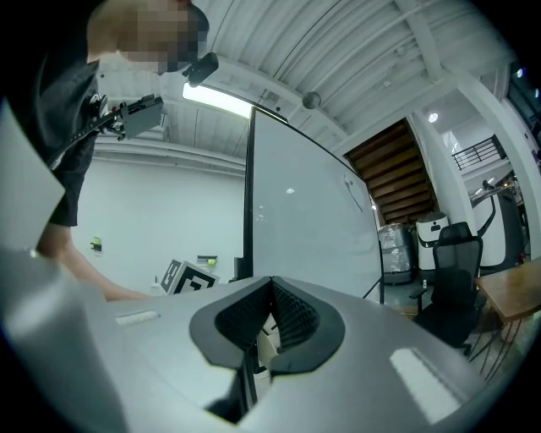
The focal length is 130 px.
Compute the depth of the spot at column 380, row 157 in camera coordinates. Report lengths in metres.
1.720 metres
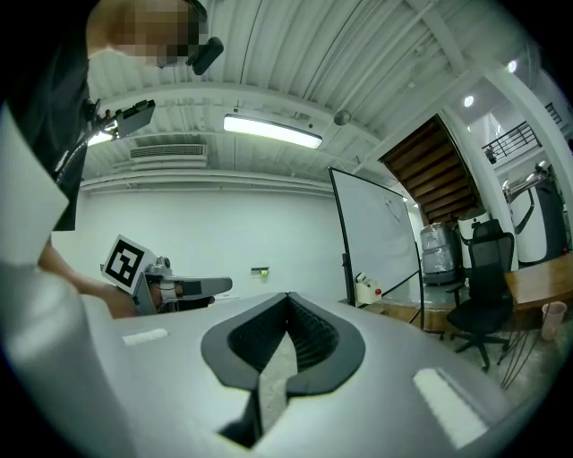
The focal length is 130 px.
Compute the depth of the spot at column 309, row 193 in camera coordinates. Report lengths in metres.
2.730 metres
